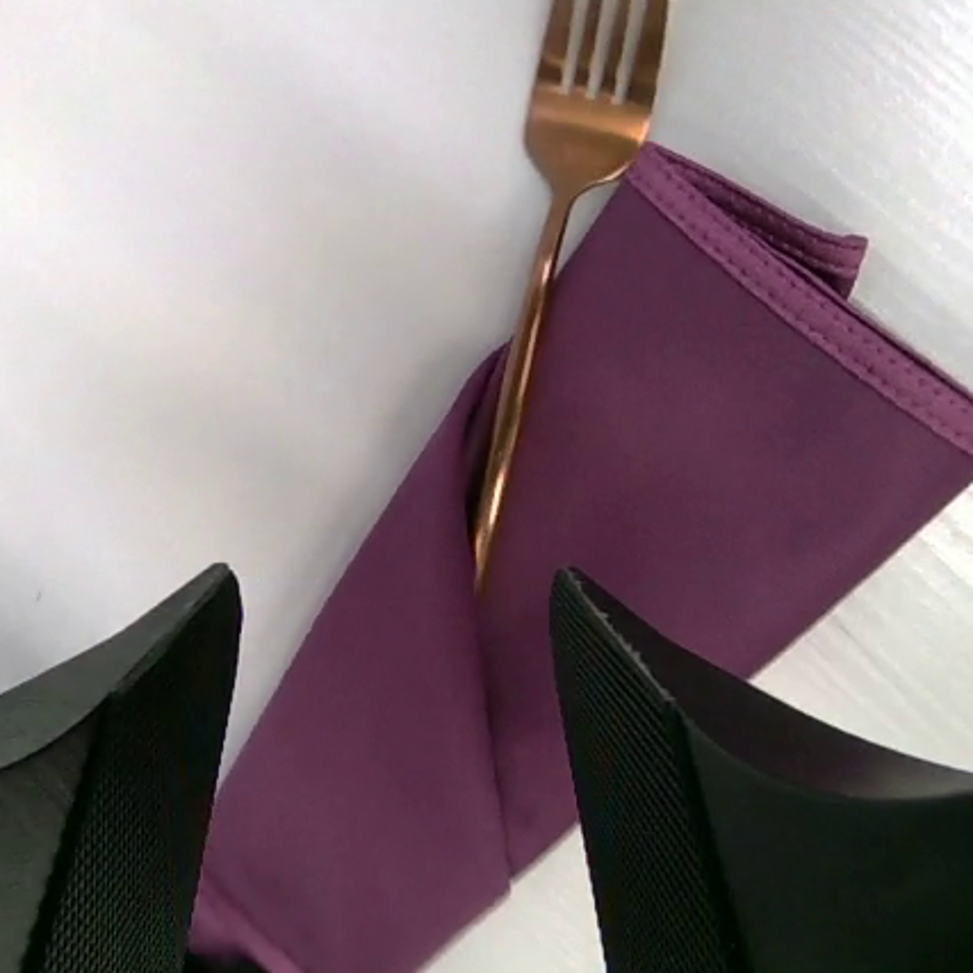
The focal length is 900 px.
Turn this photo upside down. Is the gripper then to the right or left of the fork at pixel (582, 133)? Right
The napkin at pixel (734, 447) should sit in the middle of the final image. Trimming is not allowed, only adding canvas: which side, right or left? Right
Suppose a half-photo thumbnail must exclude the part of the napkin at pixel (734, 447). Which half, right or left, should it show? Left
